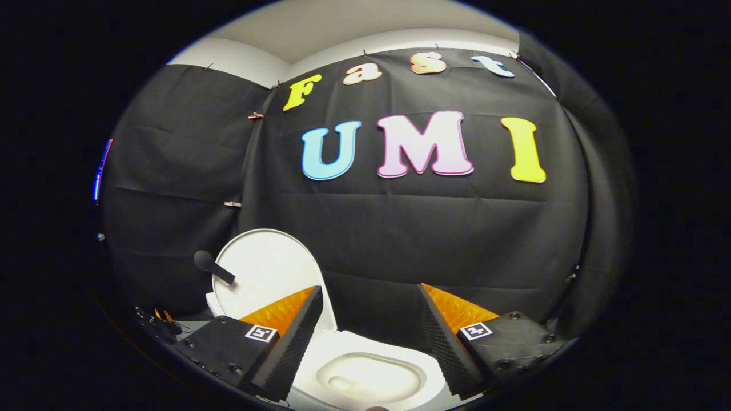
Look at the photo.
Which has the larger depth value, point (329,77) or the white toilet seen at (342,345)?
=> Comparing the white toilet seen at (342,345) and point (329,77), the more distant object is point (329,77).
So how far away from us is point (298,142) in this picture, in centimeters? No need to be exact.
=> Point (298,142) is at a depth of 93 cm.
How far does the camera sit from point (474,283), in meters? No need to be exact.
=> From the lens, point (474,283) is about 0.55 m away.
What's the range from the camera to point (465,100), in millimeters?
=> From where the picture was taken, point (465,100) is about 582 mm away.
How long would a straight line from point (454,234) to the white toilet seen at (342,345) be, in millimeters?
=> In the real scene, point (454,234) and the white toilet seen at (342,345) are separated by 557 mm, point to point.
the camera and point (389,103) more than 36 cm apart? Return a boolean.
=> true
